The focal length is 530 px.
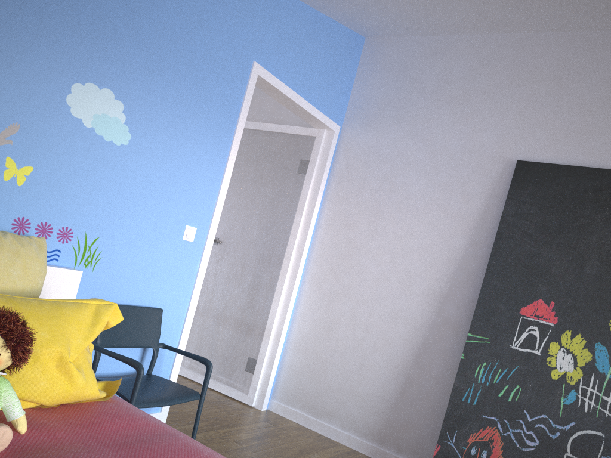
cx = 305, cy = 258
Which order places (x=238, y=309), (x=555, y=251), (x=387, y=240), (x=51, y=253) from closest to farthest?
1. (x=51, y=253)
2. (x=555, y=251)
3. (x=387, y=240)
4. (x=238, y=309)

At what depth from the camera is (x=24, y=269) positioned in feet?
6.01

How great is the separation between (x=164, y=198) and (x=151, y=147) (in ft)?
0.88

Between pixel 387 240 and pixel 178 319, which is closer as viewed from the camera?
pixel 178 319

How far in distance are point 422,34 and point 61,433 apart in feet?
10.9

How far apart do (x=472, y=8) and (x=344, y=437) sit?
8.94 ft

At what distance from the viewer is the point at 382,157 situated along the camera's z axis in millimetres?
3679

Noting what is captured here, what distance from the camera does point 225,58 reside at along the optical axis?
2823mm

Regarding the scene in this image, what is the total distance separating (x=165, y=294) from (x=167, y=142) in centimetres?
80

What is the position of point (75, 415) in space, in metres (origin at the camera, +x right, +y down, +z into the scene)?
(-0.69, 0.47, 1.58)

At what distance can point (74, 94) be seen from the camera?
2184mm

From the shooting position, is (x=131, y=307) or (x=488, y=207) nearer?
(x=131, y=307)

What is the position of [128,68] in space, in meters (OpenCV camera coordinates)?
(-0.79, -0.85, 2.36)

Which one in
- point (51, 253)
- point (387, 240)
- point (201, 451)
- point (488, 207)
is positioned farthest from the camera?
point (387, 240)

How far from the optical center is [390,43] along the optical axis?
12.4 feet

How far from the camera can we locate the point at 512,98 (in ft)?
10.7

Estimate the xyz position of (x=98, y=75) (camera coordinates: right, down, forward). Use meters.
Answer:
(-0.88, -0.78, 2.25)

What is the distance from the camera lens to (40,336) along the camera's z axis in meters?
1.52

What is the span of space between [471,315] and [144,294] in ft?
6.22

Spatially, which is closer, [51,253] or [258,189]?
[51,253]

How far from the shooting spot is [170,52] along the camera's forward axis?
2529mm

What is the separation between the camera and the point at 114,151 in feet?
7.84

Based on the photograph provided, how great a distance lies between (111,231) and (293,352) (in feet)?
5.81
